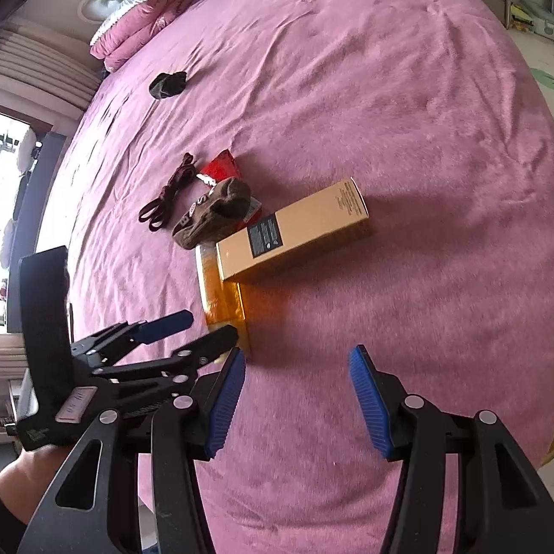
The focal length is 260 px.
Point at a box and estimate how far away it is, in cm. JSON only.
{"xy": [332, 216], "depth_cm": 17.3}
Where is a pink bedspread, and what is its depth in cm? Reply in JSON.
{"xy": [417, 99], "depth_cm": 18.5}
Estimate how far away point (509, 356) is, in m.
0.143
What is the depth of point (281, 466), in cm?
20.1
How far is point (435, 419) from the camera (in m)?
0.067
